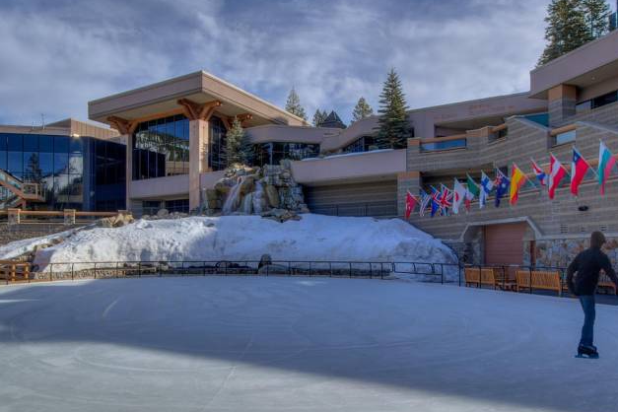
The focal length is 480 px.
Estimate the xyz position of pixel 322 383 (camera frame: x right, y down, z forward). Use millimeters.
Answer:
(147, 2041, 5334)

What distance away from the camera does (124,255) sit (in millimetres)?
26520

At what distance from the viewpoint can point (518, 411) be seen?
15.0 ft

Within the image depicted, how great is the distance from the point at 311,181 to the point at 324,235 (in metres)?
10.0

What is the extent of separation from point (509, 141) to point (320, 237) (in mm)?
11323

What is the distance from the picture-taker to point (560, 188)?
21.1 meters

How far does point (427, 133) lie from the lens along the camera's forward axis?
139ft

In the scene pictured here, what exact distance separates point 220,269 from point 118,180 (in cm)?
2750

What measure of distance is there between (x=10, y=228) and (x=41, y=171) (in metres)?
9.96

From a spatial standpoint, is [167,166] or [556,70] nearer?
[556,70]

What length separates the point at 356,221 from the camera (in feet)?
103

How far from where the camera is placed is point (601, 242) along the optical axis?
7.36m

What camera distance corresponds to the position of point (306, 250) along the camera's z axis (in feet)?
90.3

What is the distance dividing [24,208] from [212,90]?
2014 centimetres

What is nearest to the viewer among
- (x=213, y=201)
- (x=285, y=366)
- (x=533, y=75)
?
(x=285, y=366)

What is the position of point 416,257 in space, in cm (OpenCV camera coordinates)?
(555, 279, 2551)

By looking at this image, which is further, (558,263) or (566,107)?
(566,107)

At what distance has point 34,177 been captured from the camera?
141 feet

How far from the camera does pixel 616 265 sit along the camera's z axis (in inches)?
707

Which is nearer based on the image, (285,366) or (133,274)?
(285,366)

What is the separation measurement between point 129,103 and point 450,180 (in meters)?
30.1

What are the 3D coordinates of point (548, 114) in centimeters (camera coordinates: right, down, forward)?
(1345, -505, 2903)

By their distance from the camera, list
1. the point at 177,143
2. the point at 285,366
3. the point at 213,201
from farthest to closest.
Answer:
the point at 177,143 > the point at 213,201 > the point at 285,366
